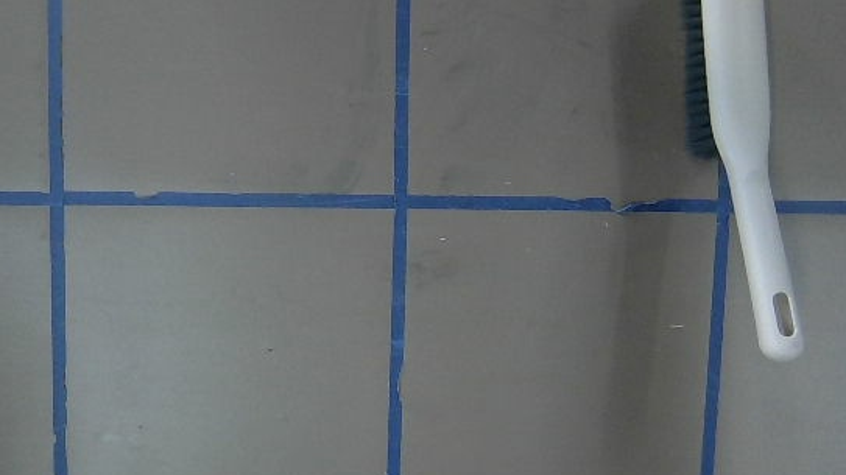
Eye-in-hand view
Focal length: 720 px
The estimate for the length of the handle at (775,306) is 0.123 meters.
